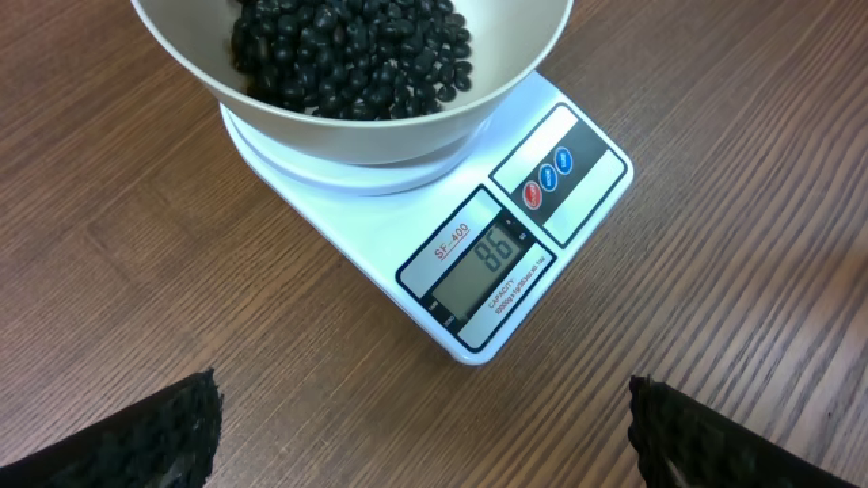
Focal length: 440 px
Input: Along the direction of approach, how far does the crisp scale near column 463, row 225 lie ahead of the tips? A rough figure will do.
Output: 13 centimeters forward.
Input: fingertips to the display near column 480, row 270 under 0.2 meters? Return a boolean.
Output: true
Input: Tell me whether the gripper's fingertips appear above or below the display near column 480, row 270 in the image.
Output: The gripper's fingertips appear below the display near column 480, row 270 in the image.
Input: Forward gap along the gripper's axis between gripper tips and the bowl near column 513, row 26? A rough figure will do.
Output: 16 centimeters more.
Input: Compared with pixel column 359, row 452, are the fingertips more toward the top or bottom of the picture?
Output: The fingertips are nearer the top of the picture than pixel column 359, row 452.
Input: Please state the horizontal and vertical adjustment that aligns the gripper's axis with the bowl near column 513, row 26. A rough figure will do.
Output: The alignment correction needed for the bowl near column 513, row 26 in the gripper's own frame is 4 centimeters to the right and 7 centimeters up.
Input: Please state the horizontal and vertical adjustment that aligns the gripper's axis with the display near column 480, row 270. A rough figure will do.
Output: Move the gripper 2 centimeters to the right and 4 centimeters down.
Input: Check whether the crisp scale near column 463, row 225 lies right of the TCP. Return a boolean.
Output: true
